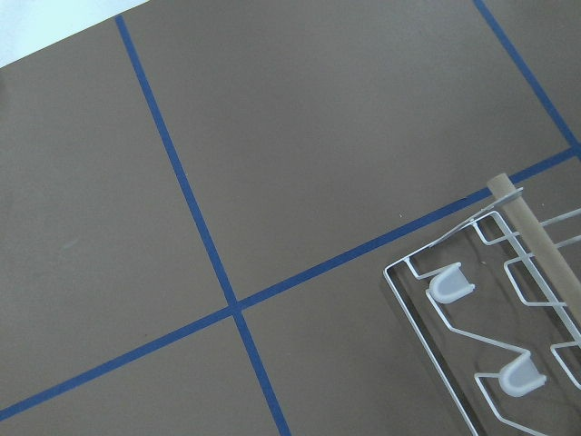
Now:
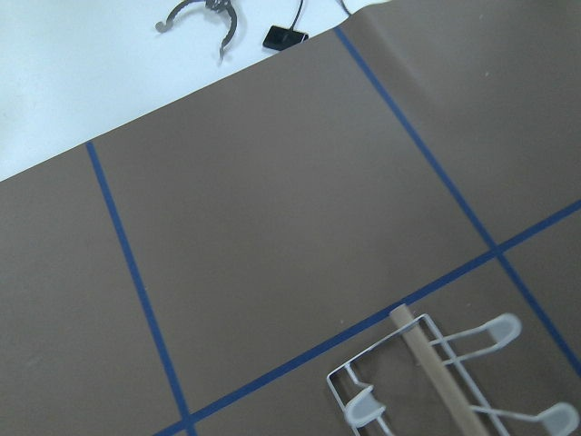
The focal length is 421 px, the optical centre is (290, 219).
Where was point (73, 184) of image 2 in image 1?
[105, 61]
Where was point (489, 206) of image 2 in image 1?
[572, 99]
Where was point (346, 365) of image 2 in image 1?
[406, 259]
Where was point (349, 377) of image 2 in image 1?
[409, 271]
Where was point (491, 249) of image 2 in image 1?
[572, 146]
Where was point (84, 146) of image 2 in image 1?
[113, 21]
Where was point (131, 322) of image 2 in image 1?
[172, 208]
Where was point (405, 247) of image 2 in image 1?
[474, 140]
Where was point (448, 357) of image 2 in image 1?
[516, 256]
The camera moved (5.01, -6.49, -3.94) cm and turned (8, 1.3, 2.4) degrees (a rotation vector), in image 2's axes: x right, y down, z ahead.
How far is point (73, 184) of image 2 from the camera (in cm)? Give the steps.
In image 1: (105, 61)
Lens distortion: small
Corrected for the turn = (105, 61) rotated by (-8, -1.3, -2.4) degrees = (96, 132)
Disparity in y = 132 - 184 = -52 px
Pixels from centre = 132 - 219 = -87 px
Depth = (focal length · move down - pixels from centre · move ahead) / disparity = (421 · (-6.49) - (-87) · (-3.94)) / (-52) = (-2732.29 - 342.78) / (-52) = -3075.07 / (-52) = 59.1 cm
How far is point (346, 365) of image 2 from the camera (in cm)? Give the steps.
In image 1: (406, 259)
Lens distortion: small
Corrected for the turn = (406, 259) rotated by (-8, -1.3, -2.4) degrees = (401, 314)
Disparity in x = 401 - 346 = 55 px
Pixels from centre = 401 - 290 = 111 px
Depth = (focal length · move right - pixels from centre · move ahead) / disparity = (421 · 5.01 - 111 · (-3.94)) / 55 = (2109.21 - (-437.34)) / 55 = 2546.55 / 55 = 46.3 cm
